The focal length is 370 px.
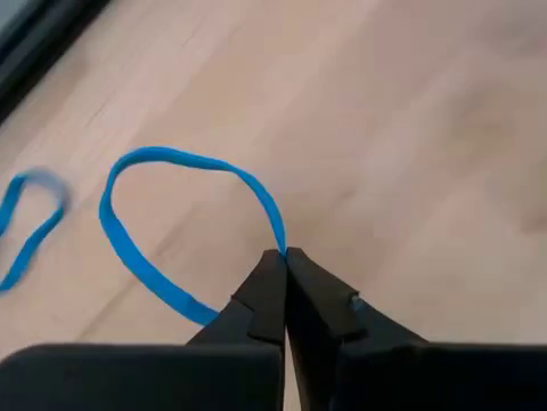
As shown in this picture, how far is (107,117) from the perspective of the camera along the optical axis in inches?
7.50

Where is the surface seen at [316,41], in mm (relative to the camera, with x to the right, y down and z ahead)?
(22, -84, 192)

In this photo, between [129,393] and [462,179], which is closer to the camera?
[129,393]

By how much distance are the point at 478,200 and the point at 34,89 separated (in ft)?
0.782

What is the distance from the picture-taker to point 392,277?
0.618 ft

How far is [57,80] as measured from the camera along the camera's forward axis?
191mm

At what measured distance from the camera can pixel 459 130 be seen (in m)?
0.191

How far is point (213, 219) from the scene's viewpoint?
0.189 metres

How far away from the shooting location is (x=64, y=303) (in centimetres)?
18.7

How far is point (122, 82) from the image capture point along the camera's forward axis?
191 millimetres

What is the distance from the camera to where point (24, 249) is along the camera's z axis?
0.615 feet

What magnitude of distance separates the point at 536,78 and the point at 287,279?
0.604ft

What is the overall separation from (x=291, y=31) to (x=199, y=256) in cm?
12.5

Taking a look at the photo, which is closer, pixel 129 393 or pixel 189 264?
pixel 129 393

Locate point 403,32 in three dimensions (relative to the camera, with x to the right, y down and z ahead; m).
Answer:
(0.066, -0.088, 0.193)

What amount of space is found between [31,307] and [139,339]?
0.062 m
